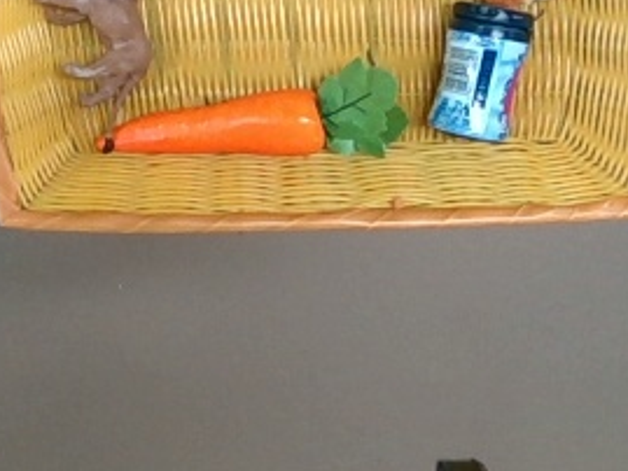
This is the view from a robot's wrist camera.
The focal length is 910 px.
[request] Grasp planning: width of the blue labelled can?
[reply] Approximately 4.1 cm.
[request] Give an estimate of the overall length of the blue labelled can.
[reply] About 7.6 cm.
